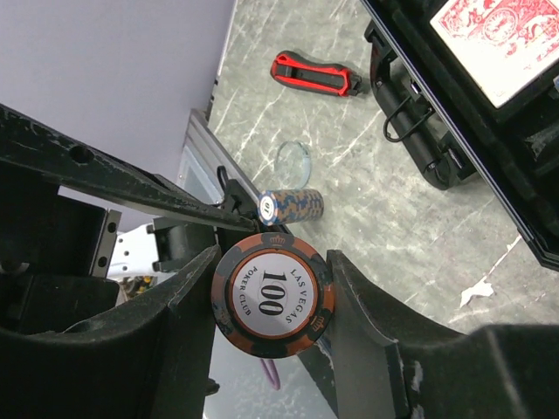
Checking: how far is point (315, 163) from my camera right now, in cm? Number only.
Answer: 45.5
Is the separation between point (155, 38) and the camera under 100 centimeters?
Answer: Yes.
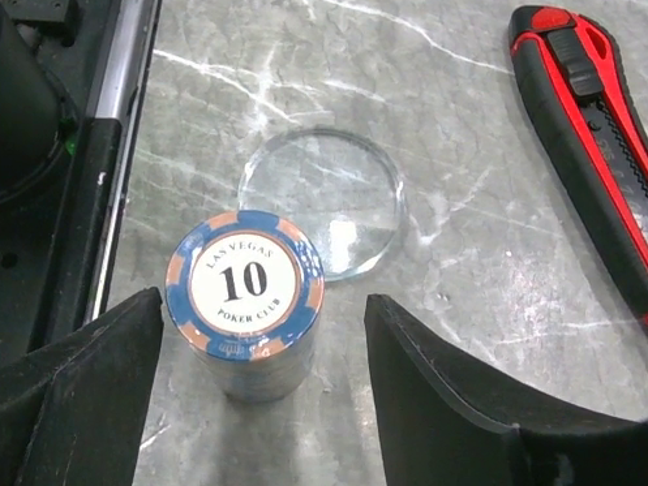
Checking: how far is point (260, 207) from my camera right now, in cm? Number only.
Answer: 21.6
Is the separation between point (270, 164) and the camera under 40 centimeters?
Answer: Yes.
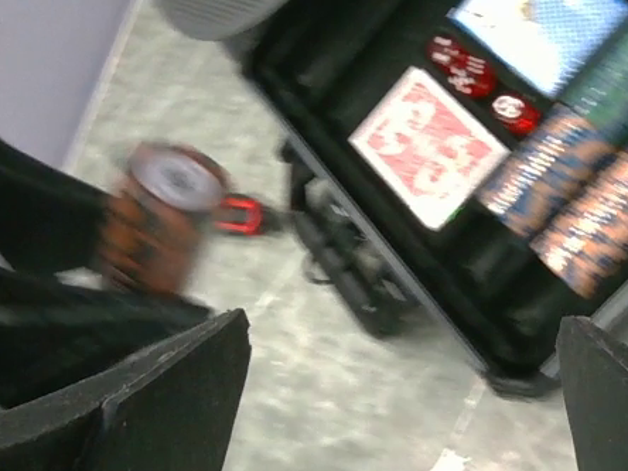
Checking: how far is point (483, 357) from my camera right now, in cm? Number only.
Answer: 30.5
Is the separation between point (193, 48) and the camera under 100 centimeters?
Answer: Yes.
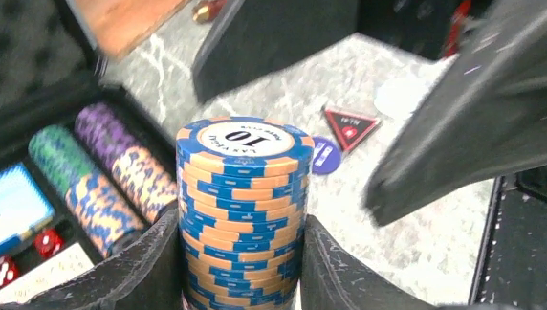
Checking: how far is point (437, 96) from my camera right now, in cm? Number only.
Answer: 8.4
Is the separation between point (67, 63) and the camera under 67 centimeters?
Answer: Yes.
